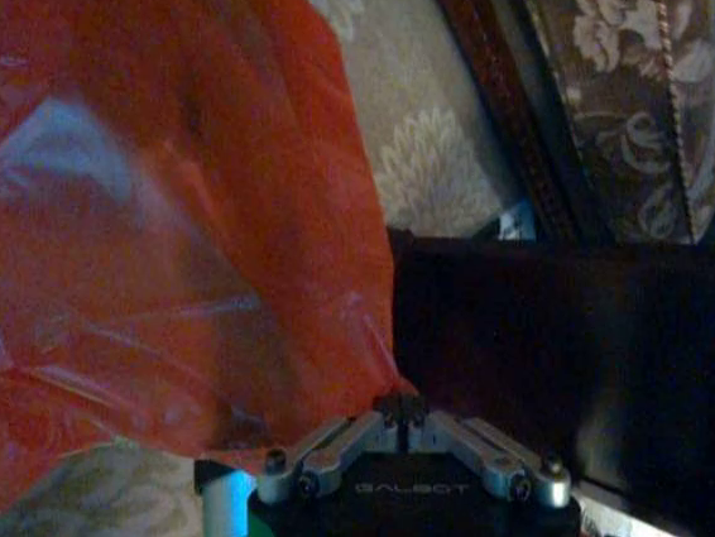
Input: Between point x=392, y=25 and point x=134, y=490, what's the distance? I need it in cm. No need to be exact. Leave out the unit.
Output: 73
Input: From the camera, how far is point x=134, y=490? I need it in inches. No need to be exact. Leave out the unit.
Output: 21
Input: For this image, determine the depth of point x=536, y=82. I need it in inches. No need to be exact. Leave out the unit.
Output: 33
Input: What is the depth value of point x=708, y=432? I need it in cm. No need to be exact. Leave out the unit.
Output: 40
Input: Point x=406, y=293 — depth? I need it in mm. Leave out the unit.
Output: 697
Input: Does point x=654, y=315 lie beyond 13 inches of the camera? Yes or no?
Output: yes
